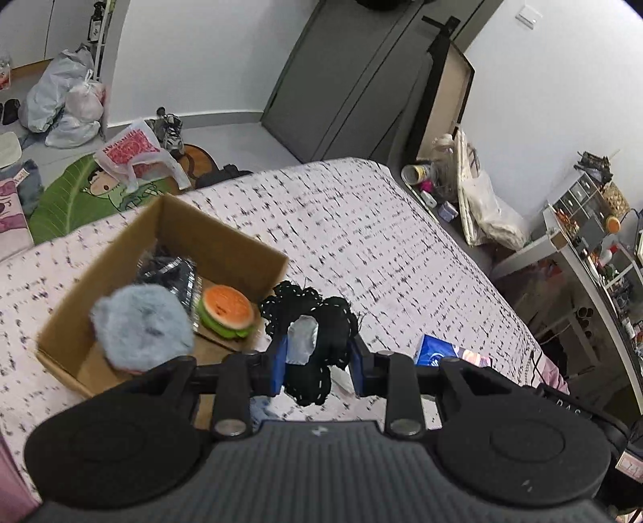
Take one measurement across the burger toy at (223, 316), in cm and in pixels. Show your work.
True size ≈ 5.1 cm
Endpoints: (213, 332), (239, 291)
Size in the image = √((239 - 213)² + (332 - 291)²) = 49 px
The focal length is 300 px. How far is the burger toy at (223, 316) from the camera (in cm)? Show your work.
Depth = focal length × true size / size in the image = 300 × 5.1 / 49 = 31.2 cm
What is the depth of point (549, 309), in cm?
81.5
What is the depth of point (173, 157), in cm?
105.0
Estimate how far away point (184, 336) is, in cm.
22.9
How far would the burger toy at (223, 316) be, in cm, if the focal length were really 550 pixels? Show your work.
Depth = focal length × true size / size in the image = 550 × 5.1 / 49 = 57.2 cm
